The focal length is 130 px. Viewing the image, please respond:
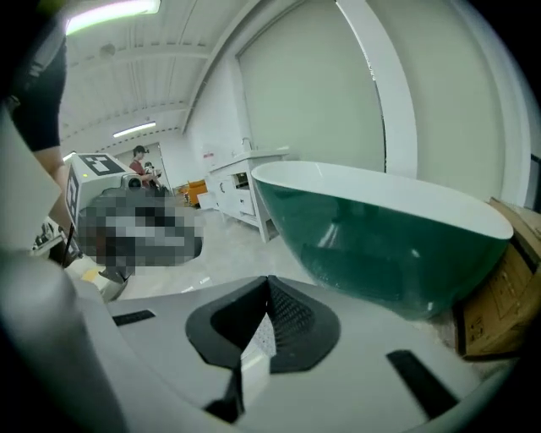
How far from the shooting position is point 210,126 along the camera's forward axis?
2.147 m

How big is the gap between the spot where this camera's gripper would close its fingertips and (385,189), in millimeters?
911

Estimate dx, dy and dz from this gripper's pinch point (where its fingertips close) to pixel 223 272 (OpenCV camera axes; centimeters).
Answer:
(-34.7, 39.5, 79.9)

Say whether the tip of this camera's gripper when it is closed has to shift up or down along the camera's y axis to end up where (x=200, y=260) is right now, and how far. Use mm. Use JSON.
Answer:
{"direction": "down", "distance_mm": 383}

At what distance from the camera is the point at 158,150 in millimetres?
3541

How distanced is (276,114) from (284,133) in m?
0.250

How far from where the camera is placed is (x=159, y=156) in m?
3.622

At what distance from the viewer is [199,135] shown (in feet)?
9.019

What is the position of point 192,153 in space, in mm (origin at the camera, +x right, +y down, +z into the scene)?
(-2665, -2122, 3771)

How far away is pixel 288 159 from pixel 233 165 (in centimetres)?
65.2

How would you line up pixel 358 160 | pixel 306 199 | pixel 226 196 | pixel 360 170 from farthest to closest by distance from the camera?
1. pixel 226 196
2. pixel 358 160
3. pixel 360 170
4. pixel 306 199

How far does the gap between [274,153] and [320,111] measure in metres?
0.588

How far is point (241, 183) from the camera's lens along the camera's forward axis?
50.26 inches

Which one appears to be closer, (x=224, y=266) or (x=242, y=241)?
(x=224, y=266)

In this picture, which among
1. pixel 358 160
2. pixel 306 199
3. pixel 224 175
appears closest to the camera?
pixel 306 199

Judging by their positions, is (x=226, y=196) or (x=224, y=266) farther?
(x=226, y=196)

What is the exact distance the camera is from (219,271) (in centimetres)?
92.9

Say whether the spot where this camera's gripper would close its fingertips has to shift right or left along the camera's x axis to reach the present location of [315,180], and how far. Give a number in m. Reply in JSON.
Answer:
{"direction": "right", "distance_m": 0.364}

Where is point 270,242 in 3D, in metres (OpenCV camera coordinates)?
(0.014, 0.261, 1.191)

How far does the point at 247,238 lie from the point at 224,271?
486mm

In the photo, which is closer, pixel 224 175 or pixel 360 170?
pixel 360 170

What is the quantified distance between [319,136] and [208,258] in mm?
1548

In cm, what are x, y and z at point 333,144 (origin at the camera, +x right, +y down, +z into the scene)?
(56.4, -62.3, 97.1)

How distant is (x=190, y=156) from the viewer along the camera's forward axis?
4075 millimetres

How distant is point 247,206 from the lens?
1.157 metres

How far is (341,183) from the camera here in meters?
0.828

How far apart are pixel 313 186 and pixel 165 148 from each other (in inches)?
221.17
